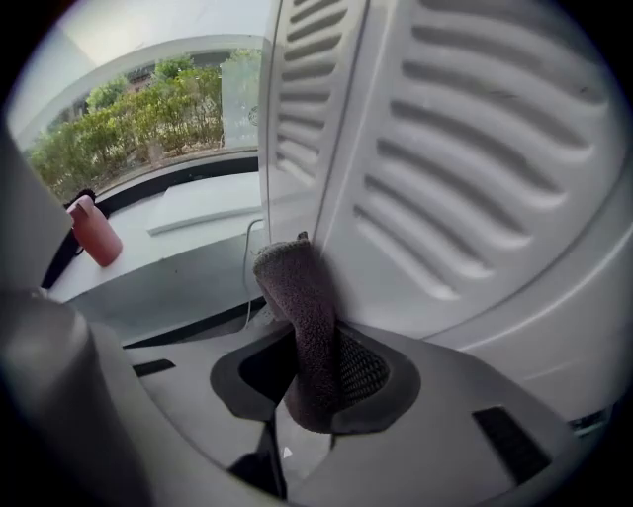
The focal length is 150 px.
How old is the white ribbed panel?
Can't tell its age from a photo.
Am I right that the cloth near (x=294, y=288) is closer to the camera than the spot at pixel (x=196, y=232), or not? Write 1 for yes and 0 for no.
1
Distance of the spot at pixel (x=207, y=172) from the lens in mm?
352
how far the spot at pixel (x=196, y=232) from the cloth near (x=294, y=288)
Use mm.
288
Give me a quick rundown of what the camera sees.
A dark, fuzzy piece of cloth hangs between the gripper's jaws in front of a white ribbed panel. To the left, a pinkish-red bottle sits on a white ledge by a window. Green bushes are visible outside.
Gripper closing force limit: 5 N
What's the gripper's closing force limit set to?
It's set to 5 N.
If I'm looking through this camera, how far away is the spot at pixel (x=245, y=150) in mm?
442
